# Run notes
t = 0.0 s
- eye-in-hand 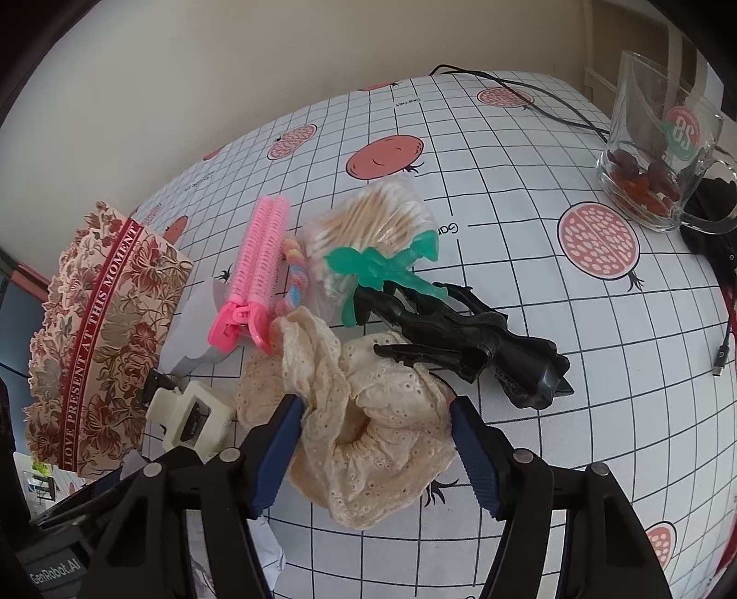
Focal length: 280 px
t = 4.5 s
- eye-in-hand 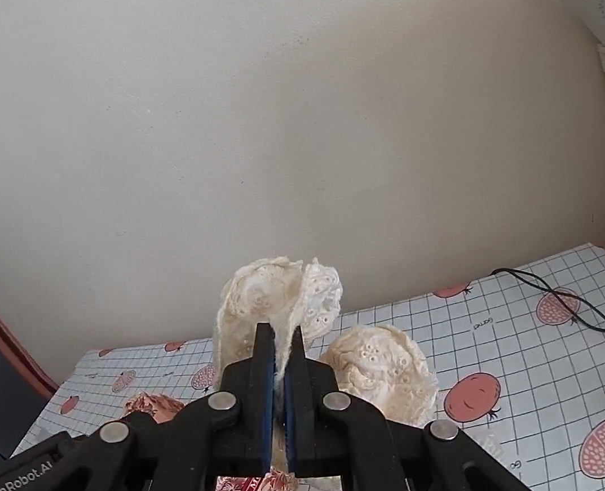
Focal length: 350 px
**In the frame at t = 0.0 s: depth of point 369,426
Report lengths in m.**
0.11

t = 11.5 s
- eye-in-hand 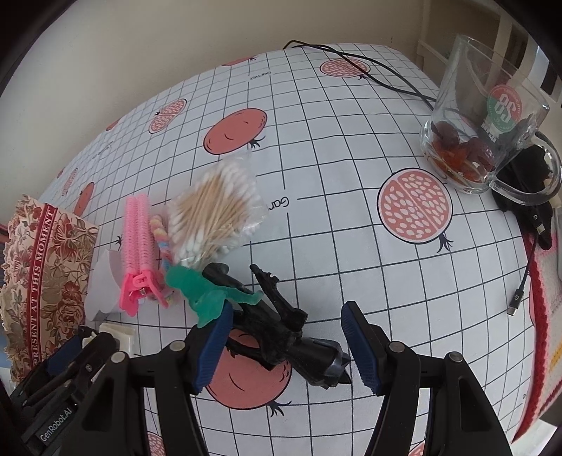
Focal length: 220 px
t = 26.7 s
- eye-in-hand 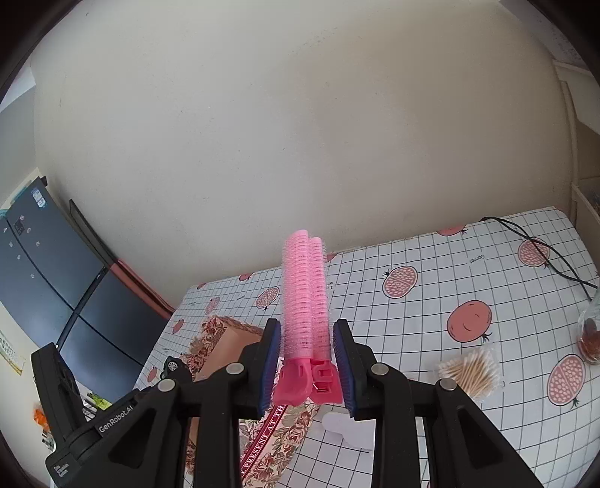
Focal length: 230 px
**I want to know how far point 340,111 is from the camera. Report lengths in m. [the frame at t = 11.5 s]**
0.18

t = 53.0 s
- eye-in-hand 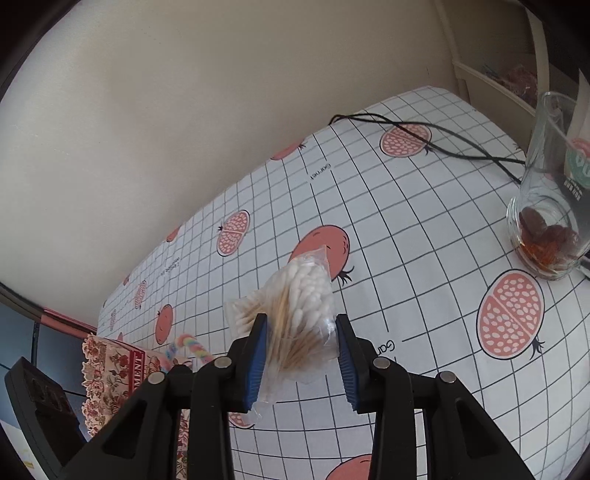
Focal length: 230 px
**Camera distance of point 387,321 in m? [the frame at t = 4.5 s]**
0.52

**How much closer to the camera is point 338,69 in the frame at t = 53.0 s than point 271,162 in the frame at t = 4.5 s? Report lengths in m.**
0.27

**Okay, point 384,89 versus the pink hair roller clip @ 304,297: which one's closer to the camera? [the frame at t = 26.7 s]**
pink hair roller clip @ 304,297

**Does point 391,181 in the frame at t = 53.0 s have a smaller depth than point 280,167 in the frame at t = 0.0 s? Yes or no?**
yes

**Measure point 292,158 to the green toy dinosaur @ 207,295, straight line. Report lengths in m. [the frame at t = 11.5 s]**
0.13

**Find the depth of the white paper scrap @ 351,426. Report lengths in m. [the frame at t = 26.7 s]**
0.25

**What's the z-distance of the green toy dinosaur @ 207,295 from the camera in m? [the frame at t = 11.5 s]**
0.11

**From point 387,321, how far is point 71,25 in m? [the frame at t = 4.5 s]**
0.79

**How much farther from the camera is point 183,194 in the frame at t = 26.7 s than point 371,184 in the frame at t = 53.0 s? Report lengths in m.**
0.39

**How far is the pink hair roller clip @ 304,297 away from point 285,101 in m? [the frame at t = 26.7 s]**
0.40

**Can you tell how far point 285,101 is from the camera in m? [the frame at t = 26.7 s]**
0.36

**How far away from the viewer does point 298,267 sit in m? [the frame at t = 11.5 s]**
0.14

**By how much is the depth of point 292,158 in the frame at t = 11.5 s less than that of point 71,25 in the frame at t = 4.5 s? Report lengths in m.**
0.27

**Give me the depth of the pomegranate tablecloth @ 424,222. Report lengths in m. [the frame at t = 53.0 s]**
0.18

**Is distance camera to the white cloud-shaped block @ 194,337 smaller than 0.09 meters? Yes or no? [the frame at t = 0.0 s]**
no

